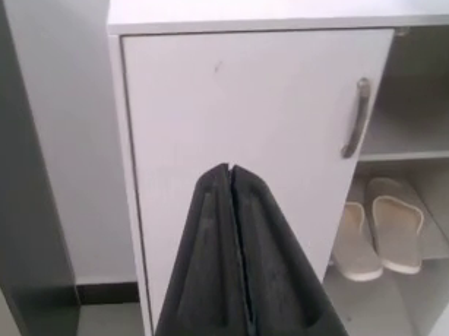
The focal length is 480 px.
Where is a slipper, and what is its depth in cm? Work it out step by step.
Pixel: (389, 195)
Edge pixels: (374, 230), (422, 220)
Span in pixels = √((422 − 374)² + (230 − 220)²) = 49 px
Real span ≈ 8.2 cm
Depth = focal length × real span ÷ span in pixels = 480 × 8.2 ÷ 49 = 80.3 cm
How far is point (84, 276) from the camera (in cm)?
101.7
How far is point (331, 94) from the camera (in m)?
0.459
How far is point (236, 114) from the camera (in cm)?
46.7
